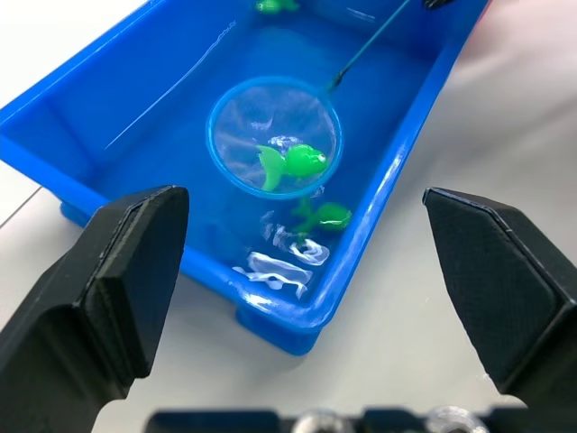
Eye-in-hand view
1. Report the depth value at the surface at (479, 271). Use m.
0.074
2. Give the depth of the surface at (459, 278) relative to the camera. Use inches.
3.2
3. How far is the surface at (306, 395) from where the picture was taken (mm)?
178
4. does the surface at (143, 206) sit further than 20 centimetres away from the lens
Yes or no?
No
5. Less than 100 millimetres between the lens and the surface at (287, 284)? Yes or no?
No
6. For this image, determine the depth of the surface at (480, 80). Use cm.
29.5
